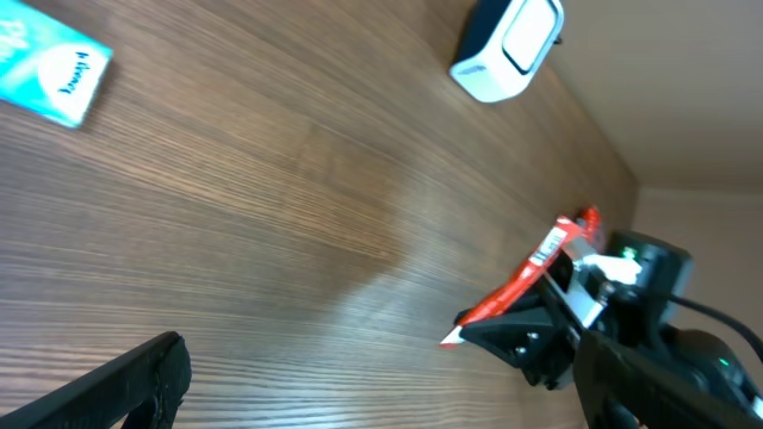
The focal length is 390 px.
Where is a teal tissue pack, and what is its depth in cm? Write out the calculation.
Location: (54, 60)
Opposite edges: (22, 105), (58, 23)
Apparent size = √((58 − 22)² + (105 − 23)²) = 90 px
True size ≈ 5.0 cm
Distance = focal length × true size ÷ apparent size = 390 × 5.0 ÷ 90 = 21.7 cm
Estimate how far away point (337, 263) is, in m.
0.394
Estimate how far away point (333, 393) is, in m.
0.410
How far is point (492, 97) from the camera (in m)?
0.488
